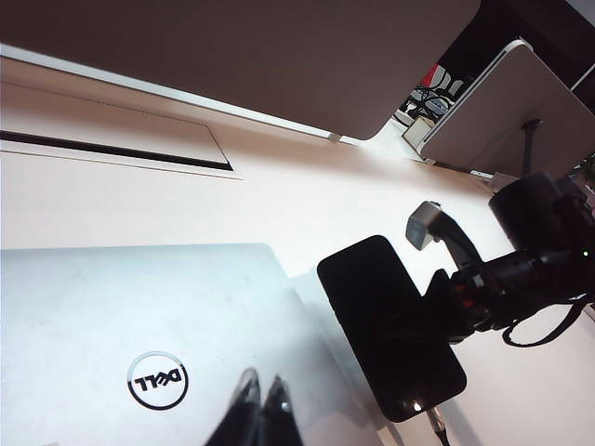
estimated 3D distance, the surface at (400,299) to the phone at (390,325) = 2.5cm
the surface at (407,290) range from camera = 38.8cm
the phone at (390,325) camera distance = 37.8cm
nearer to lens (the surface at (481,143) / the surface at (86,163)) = the surface at (86,163)
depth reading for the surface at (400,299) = 38.6cm
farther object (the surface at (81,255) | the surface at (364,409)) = the surface at (364,409)
